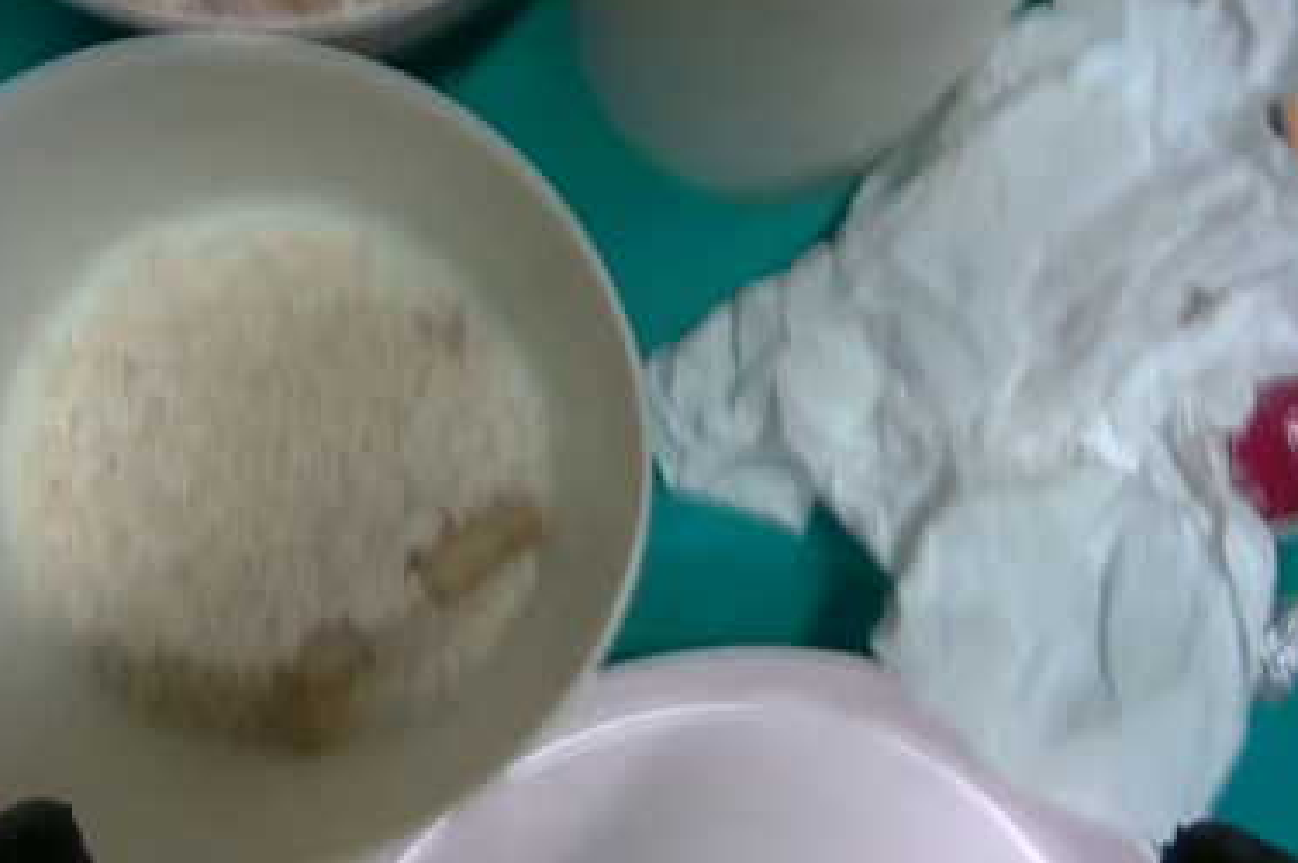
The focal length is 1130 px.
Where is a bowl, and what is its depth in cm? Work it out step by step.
Location: (167, 125)
Edge pixels: (18, 78), (396, 834)
Size in pixels = sqrt((396 - 18)^2 + (834 - 78)^2) = 845 px
Physical size ≈ 11.9 cm
Distance from the camera = focal length * physical size / size in pixels = 1130 * 11.9 / 845 = 15.9 cm
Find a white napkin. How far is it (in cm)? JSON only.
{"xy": [982, 381], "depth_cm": 18.7}
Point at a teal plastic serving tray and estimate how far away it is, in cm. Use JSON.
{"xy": [743, 585], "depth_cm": 21.4}
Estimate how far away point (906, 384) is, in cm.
18.6
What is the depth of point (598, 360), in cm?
17.1
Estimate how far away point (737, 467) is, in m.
0.201
